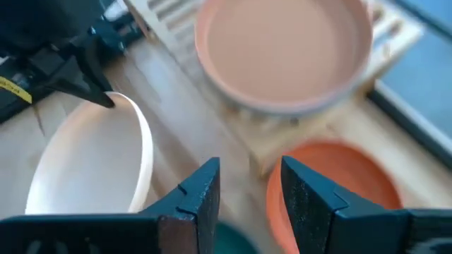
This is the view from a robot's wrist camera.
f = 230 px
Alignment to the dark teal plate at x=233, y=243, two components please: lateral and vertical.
About 0.6 cm to the left and 23.2 cm down.

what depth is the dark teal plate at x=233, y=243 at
It's about 34.6 cm away.

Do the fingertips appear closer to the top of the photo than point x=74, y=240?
Yes.

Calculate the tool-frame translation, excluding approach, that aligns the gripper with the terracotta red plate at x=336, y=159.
To center the terracotta red plate at x=336, y=159 on the tool axis, the gripper moves 16.4 cm to the right and 12.7 cm down.

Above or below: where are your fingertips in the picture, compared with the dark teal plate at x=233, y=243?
The fingertips appear above the dark teal plate at x=233, y=243 in the picture.

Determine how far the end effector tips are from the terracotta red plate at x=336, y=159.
That's about 31.6 cm.

